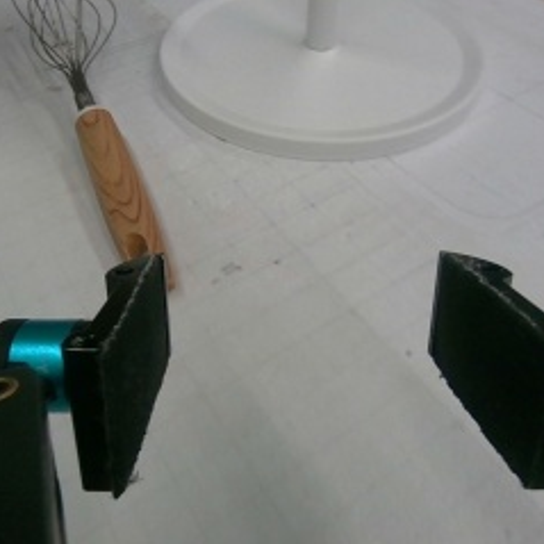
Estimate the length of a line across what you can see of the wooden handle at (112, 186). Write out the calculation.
Actual size ~ 2.1 cm
Edges: (97, 193), (139, 176)
Size in the image = sqrt((139 - 97)**2 + (193 - 176)**2) = 45 px
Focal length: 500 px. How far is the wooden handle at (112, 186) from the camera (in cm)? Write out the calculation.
Depth = focal length * actual size / size in the image = 500 * 2.1 / 45 = 23.3 cm
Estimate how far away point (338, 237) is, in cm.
23.3
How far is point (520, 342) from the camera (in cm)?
7.7
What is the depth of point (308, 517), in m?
0.159
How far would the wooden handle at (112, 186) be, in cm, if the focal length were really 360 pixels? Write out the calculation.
Depth = focal length * actual size / size in the image = 360 * 2.1 / 45 = 16.8 cm
